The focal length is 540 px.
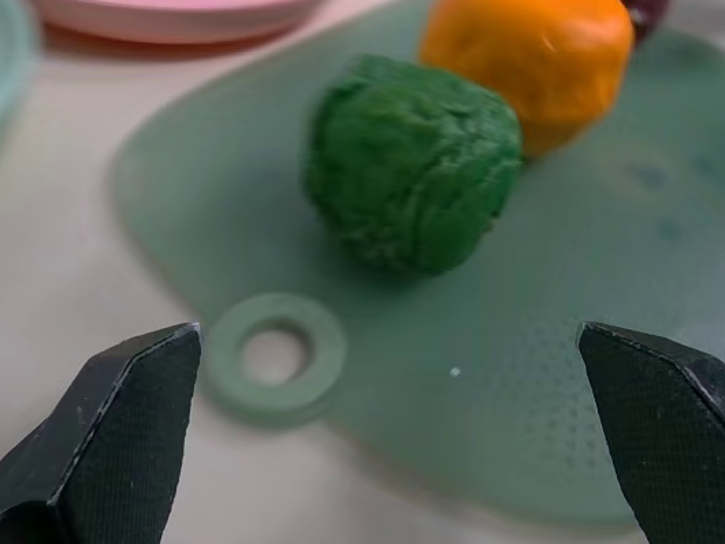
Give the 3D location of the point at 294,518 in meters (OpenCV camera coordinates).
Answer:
(-0.015, 0.054, 0.115)

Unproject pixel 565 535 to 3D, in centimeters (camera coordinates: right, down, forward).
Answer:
(4.6, 5.9, 12.0)

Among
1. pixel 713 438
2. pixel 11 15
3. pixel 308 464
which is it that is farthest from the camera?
pixel 11 15

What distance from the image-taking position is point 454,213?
13.7 centimetres

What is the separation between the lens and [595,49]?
0.173 metres

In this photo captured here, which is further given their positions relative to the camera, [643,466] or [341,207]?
[341,207]

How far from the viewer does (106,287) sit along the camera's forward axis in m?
0.147

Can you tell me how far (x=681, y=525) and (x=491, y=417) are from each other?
6.6cm

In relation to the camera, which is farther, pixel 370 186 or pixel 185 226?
pixel 185 226

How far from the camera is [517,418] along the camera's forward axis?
13.7cm

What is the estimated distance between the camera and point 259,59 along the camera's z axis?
23.9cm

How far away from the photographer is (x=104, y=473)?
62mm

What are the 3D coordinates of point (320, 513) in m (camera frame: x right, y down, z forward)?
(-0.009, 0.054, 0.117)

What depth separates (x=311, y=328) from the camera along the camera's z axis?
0.145 metres

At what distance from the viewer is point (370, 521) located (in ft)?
0.384

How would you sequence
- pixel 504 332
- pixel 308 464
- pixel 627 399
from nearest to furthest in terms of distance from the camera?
1. pixel 627 399
2. pixel 308 464
3. pixel 504 332

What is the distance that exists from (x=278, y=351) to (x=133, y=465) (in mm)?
71

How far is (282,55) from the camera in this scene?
245 millimetres

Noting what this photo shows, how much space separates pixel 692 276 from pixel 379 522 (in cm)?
13.8

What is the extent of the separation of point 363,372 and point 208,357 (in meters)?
0.040

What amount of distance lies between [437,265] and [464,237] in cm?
1.1

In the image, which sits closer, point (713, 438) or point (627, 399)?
point (713, 438)
